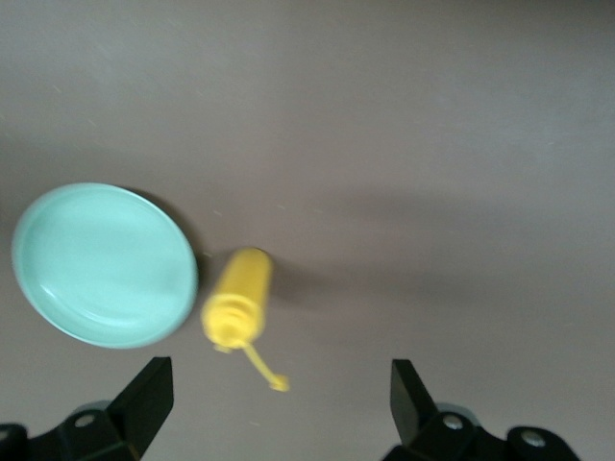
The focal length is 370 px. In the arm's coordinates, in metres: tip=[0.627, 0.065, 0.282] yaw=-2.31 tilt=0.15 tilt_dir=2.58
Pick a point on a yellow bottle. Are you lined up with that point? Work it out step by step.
Yellow bottle: pixel (238, 297)
Spot straight below the gripper: (291, 221)
Gap right in the picture ~ -0.044 m
Gap up in the picture ~ -0.033 m
Picture right, in the arm's axes = (cos(yaw), sin(yaw)) = (cos(-2.31), sin(-2.31)) = (-0.674, -0.739)
Picture up, in the arm's axes = (-sin(yaw), cos(yaw)) = (0.739, -0.674)
Move = gap right * picture right + gap up * picture up = -0.044 * (-0.674, -0.739) + (-0.033) * (0.739, -0.674) = (0.005, 0.055) m
New position = tip + move = (0.627, 0.065) + (0.005, 0.055) = (0.632, 0.120) m
Distance to move = sqrt(0.005**2 + 0.055**2) = 0.055 m
Lined up (within 0.02 m)? 0.055 >= 0.02, so no
